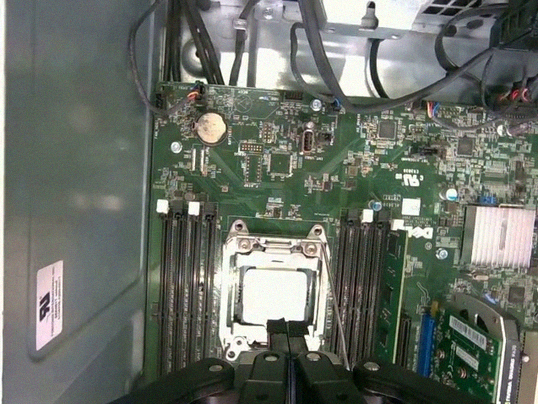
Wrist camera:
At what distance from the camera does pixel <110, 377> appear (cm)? ~19.5 cm
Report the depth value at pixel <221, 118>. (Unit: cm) ~22.8 cm
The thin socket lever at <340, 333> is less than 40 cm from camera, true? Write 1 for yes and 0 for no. 1
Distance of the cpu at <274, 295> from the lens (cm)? ~23.5 cm
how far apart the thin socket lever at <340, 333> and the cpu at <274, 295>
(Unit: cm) ~5.9 cm
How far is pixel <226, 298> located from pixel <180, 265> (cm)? ~4.1 cm
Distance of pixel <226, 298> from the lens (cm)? ~24.0 cm
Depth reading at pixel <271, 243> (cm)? ~23.5 cm
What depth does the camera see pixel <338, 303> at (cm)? ~24.3 cm
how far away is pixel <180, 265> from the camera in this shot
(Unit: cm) ~23.8 cm
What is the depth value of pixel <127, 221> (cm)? ~20.4 cm
